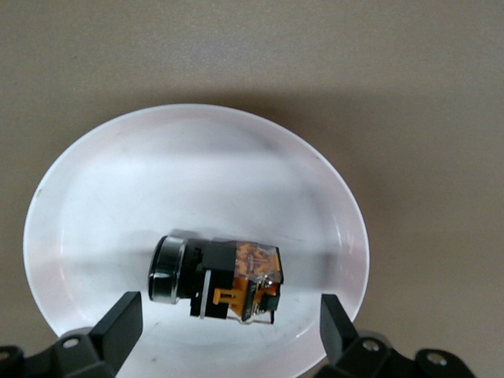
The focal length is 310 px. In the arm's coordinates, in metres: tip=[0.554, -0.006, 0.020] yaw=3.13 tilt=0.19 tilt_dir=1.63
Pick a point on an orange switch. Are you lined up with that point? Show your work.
Orange switch: at (216, 281)
Spot straight below the gripper: (233, 301)
Error right in the picture ~ -0.007 m
Error up in the picture ~ 0.019 m
Picture right, in the arm's axes = (cos(yaw), sin(yaw)) = (cos(3.13), sin(3.13)) = (-1.000, 0.012)
Picture up, in the arm's axes = (-sin(yaw), cos(yaw)) = (-0.012, -1.000)
Move = error right * picture right + error up * picture up = -0.007 * (-1.000, 0.012) + 0.019 * (-0.012, -1.000) = (0.007, -0.019) m
New position = tip + move = (0.554, -0.006) + (0.007, -0.019) = (0.561, -0.025) m
Length of the move = sqrt(0.007**2 + (-0.019)**2) = 0.02025 m
Lined up (within 0.02 m)? 0.02025 >= 0.02, so no
